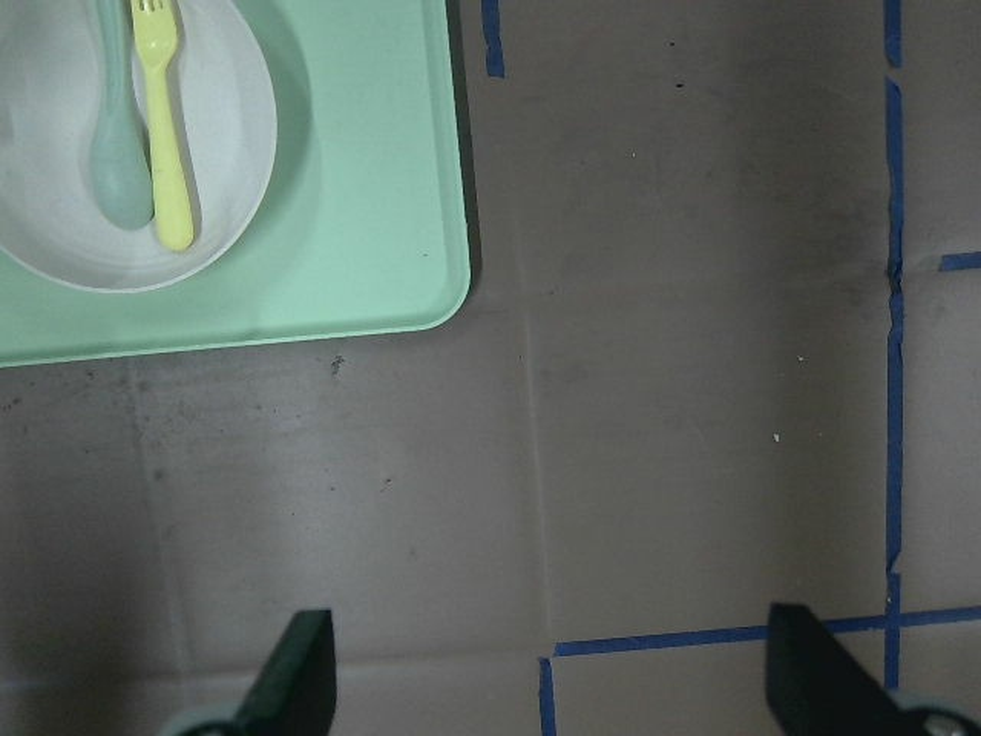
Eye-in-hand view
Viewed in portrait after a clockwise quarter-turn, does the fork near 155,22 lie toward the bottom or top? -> top
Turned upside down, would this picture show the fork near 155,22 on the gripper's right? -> yes
